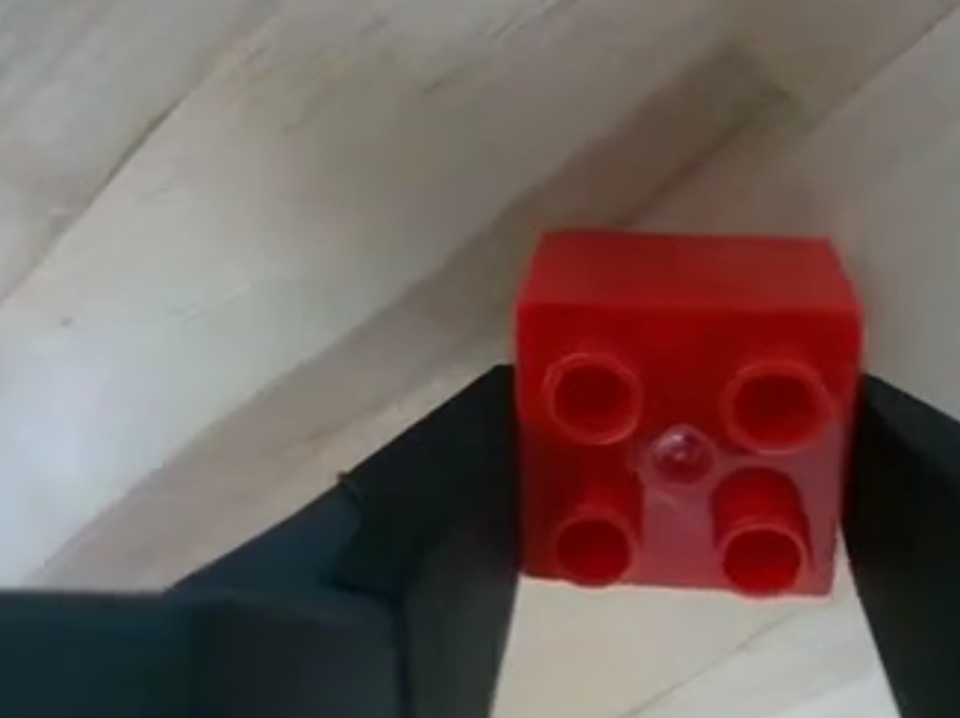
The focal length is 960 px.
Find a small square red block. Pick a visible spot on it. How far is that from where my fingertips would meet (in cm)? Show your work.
Where the fingertips would meet: pixel (683, 420), depth ≈ 11.0 cm
Small square red block: pixel (681, 416), depth ≈ 8.9 cm
Forward = object depth - fingertip depth = 8.9 - 11.0 = -2.1 cm
Right of the fingertips ≈ -0.2 cm
Down from the fingertips ≈ -0.4 cm
Straight-line distance = √(forward² + right² + down²) = √((-2.1)² + (-0.2)² + (-0.4)²) = 2.1 cm
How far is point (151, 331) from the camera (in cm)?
11.2
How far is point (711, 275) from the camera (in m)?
0.091
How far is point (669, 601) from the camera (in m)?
0.117
